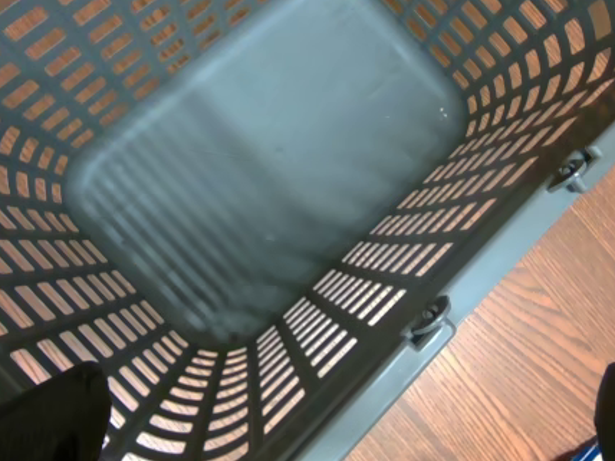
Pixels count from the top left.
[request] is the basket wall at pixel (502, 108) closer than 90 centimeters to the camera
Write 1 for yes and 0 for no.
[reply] 1
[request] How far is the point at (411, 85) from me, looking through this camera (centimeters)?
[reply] 47.8 centimeters
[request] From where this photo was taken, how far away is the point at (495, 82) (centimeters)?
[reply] 41.2 centimeters
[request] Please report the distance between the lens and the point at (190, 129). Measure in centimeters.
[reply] 45.1 centimeters
